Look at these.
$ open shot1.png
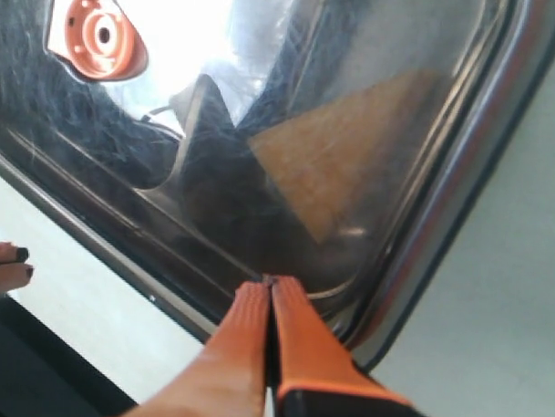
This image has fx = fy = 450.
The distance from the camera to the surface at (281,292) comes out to 10.5 cm.
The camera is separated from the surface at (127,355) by 31.0 cm.
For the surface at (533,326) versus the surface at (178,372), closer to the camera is the surface at (533,326).
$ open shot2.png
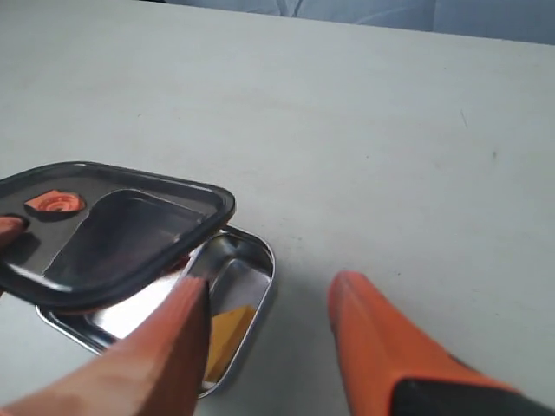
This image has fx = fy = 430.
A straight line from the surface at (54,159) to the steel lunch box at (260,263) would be 35.6 cm long.
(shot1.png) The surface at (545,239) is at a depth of 16.0 cm.
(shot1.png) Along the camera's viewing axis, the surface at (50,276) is 34.4 cm out.
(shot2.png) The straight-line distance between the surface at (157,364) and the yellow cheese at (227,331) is 33.1 cm.
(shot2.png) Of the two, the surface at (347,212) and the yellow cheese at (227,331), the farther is the surface at (347,212).
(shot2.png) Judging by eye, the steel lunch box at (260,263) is 43.9 cm from the camera.
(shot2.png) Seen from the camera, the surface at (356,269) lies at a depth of 42.8 cm.
